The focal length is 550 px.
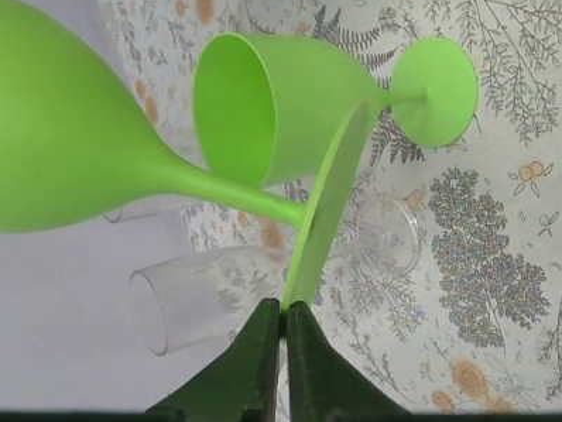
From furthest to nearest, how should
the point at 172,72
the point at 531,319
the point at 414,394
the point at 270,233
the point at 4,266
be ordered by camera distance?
the point at 172,72
the point at 4,266
the point at 270,233
the point at 414,394
the point at 531,319

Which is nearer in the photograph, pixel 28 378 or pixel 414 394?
pixel 414 394

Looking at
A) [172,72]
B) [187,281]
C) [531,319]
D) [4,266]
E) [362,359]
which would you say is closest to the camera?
[187,281]

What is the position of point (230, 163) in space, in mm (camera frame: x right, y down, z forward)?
(-29, -28, 325)

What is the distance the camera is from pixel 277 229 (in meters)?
0.575

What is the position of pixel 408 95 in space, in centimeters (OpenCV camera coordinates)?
(8.8, -8.0, 38.2)

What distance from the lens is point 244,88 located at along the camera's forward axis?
0.329m

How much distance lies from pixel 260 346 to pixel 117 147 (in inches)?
3.49

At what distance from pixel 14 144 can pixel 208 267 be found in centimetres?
18.8

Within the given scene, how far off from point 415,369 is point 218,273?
213 mm

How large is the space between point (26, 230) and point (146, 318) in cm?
16.3

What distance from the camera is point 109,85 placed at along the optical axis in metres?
0.176

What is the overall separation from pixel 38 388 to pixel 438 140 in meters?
0.503

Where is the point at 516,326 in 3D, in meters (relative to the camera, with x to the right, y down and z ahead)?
(0.161, 0.079, 0.367)

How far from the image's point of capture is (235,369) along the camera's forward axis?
0.310 feet

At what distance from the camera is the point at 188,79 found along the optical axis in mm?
663

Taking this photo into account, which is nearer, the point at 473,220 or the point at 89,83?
the point at 89,83

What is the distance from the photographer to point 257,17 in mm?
532

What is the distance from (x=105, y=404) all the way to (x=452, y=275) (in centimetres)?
43.9

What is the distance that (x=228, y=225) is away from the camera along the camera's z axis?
65.5cm

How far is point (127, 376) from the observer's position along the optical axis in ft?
2.151

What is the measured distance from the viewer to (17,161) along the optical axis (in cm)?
15.8

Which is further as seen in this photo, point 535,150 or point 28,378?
point 28,378
